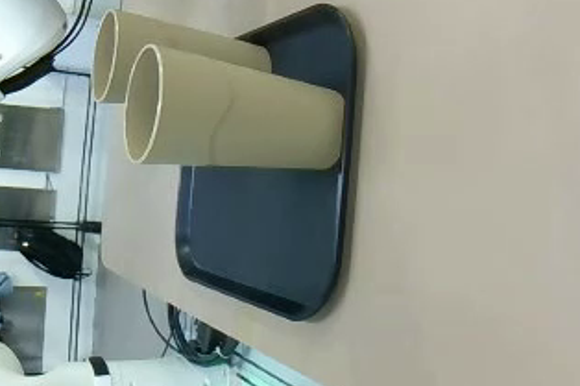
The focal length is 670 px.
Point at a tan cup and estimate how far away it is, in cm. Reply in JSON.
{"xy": [196, 111], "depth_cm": 44.4}
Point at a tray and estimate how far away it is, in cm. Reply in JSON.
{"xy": [261, 231], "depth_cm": 63.3}
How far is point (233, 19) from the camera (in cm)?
72.0
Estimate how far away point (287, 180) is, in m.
0.59
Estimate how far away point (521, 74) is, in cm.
35.5
